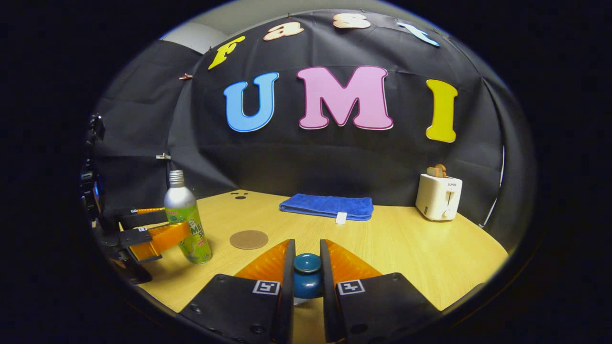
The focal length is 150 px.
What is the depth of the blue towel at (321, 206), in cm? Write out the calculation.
Actual size ≈ 35.6 cm
Edges: (280, 204), (373, 209)
Size in pixels = √((373 - 280)² + (209 - 204)²) = 93 px
Depth = focal length · actual size / size in pixels = 150 · 35.6 / 93 = 57.4 cm
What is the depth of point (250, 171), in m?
0.822
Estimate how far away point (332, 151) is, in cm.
63.9
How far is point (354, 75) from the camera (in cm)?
48.4
